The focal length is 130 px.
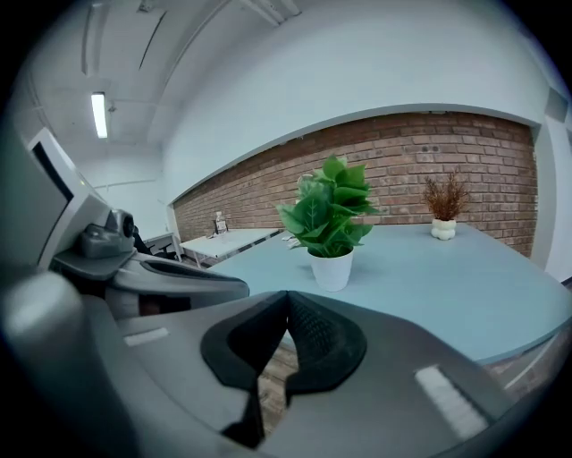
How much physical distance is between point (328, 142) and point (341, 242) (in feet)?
2.561

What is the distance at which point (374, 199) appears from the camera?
70.5 cm

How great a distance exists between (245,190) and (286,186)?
457 mm

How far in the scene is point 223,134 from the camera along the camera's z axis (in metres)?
1.049

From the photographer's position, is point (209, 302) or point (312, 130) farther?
point (312, 130)

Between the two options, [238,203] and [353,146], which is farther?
[238,203]

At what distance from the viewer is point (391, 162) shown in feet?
1.983

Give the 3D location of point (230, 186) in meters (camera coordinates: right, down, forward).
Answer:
(-0.601, -0.429, 1.334)

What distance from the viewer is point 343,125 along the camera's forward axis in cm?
68.3

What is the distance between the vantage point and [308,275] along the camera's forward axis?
1.184 feet

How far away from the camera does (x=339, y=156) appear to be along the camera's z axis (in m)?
0.754

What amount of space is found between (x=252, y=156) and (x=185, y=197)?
1.852 m

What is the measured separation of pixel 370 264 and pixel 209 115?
1883 mm

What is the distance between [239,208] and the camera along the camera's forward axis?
1328 mm

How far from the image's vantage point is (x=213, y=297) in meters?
0.085

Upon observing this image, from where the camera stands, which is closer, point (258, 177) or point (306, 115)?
point (306, 115)

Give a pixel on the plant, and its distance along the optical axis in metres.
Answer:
[330,222], 0.244 metres

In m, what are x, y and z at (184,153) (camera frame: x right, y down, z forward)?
(-1.525, -1.097, 1.577)
